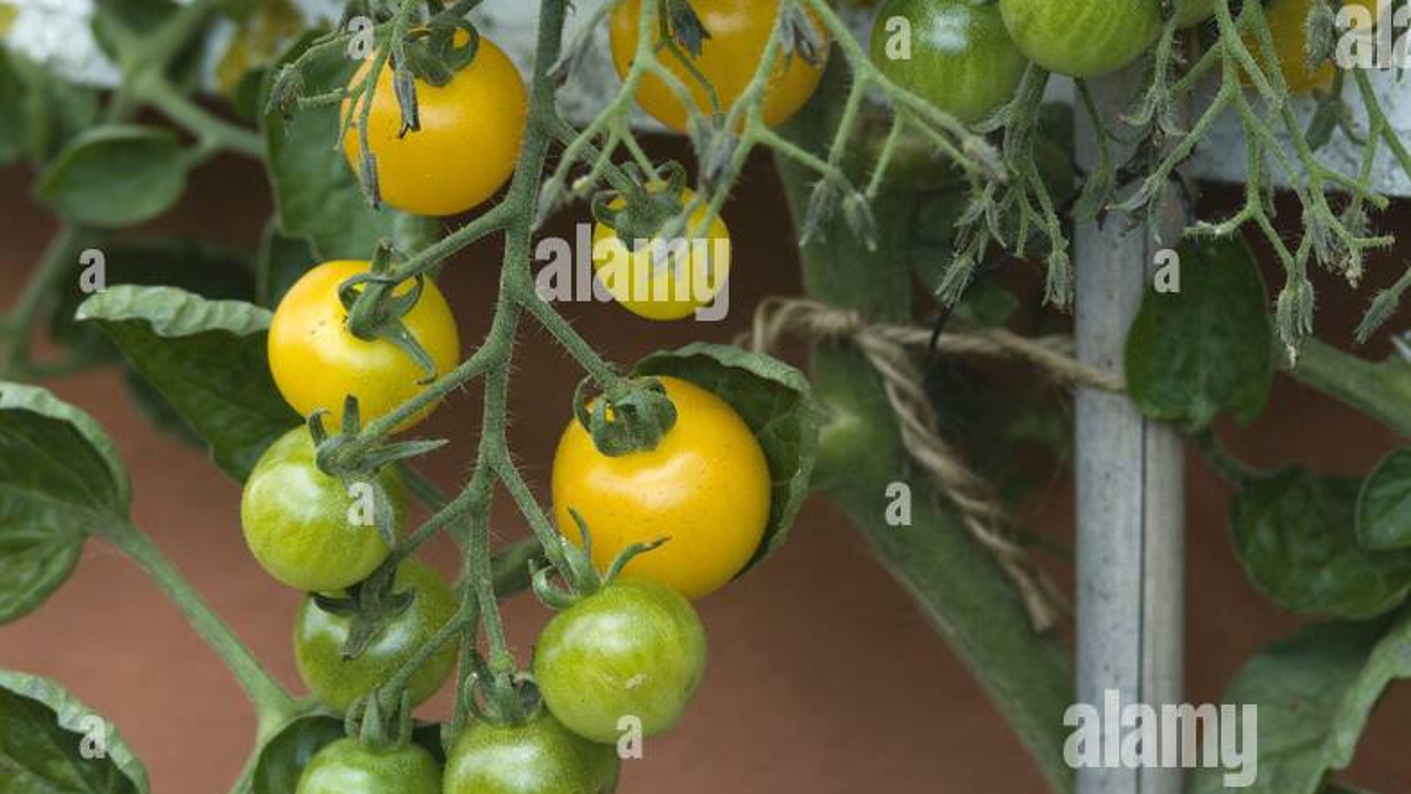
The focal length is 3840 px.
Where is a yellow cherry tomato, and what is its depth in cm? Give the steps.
Location: (670, 495)
Edges: (550, 499), (770, 491)
Apparent size = √((770 − 550)² + (499 − 491)²) = 220 px
Actual size ≈ 2.8 cm
Depth = focal length × actual size / apparent size = 3840 × 2.8 / 220 = 48.9 cm
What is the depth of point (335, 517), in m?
0.491
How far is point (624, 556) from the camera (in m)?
0.487
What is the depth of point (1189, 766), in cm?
57.4
